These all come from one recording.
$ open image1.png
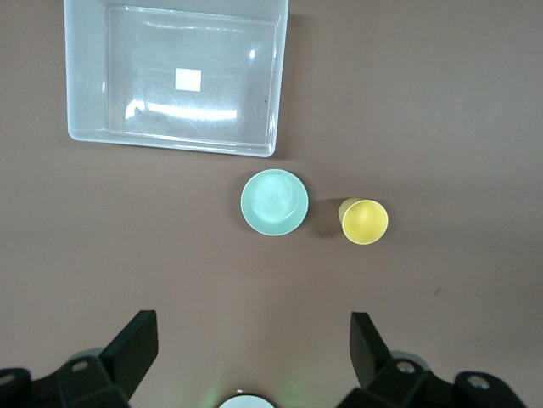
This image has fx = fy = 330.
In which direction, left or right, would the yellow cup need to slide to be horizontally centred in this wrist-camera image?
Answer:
left
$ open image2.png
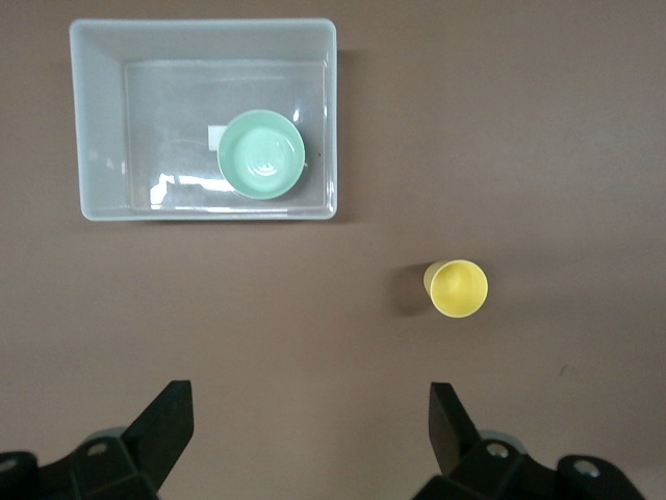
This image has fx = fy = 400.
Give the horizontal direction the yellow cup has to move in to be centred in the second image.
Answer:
left
